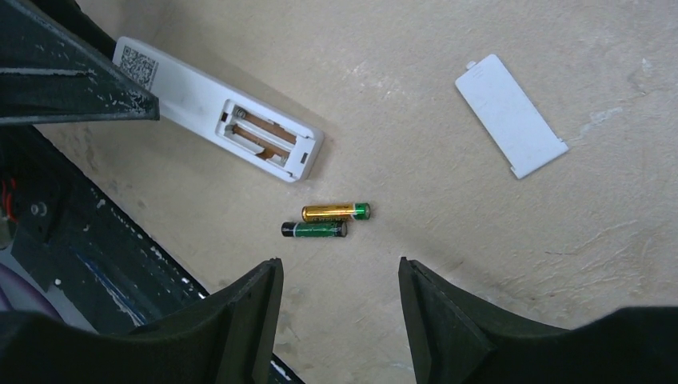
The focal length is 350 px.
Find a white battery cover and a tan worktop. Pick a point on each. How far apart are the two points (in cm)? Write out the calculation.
White battery cover: at (510, 114), depth: about 17.4 cm
Tan worktop: at (448, 208), depth: about 19.4 cm
Difference in the image plane: about 5.4 cm
Depth difference = 19.4 - 17.4 = 2.0 cm
Total distance = sqrt(difference in the image plane^2 + depth difference^2) = sqrt(5.4^2 + 2.0^2) = 5.8 cm
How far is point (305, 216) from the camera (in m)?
0.218
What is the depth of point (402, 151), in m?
0.200
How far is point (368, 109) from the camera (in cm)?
20.5
